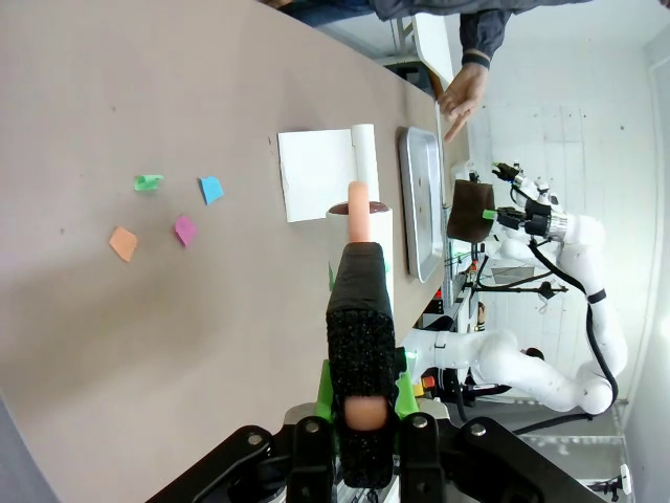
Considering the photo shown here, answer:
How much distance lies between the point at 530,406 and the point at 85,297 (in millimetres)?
4504

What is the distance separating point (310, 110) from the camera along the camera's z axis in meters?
0.47

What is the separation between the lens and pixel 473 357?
41.28 inches

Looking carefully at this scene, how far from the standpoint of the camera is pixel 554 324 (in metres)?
3.58

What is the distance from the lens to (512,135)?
3.41 m

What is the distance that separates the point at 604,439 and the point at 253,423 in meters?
4.03

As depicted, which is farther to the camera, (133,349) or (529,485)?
(133,349)

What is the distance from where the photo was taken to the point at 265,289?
1.307 feet

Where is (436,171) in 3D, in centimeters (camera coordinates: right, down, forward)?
(28.4, -24.5, 103.8)

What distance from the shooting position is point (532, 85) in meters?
3.22

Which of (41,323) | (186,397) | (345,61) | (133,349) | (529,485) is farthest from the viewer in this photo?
(345,61)

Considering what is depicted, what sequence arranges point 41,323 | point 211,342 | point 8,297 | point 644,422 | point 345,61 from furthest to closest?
1. point 644,422
2. point 345,61
3. point 211,342
4. point 41,323
5. point 8,297

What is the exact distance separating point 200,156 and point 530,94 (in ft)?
12.84

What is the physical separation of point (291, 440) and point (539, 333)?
168.28 inches

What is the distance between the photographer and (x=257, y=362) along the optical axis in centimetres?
38.6

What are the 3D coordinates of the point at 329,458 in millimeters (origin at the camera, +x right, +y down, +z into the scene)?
(-2, 52, 89)

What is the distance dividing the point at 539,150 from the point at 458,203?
9.973 feet

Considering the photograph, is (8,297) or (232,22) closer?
(8,297)

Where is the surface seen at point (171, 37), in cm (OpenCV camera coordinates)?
(-14.2, -18.9, 26.7)

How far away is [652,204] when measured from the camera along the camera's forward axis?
2.85 m

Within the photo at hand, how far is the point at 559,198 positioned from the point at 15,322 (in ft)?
13.19

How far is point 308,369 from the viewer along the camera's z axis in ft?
1.56
